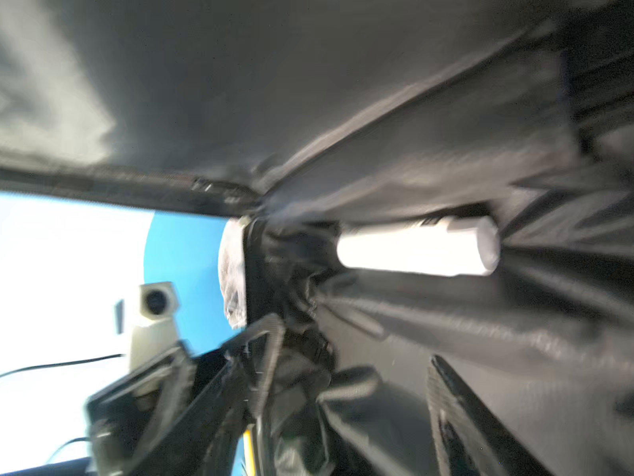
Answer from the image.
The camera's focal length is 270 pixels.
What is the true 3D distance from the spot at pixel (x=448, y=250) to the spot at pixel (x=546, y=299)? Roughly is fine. 6 cm
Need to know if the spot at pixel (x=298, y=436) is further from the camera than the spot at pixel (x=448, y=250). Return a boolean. True
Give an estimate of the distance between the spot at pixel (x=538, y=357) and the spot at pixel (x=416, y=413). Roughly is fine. 13 cm
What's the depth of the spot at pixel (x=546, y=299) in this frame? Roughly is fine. 15 cm
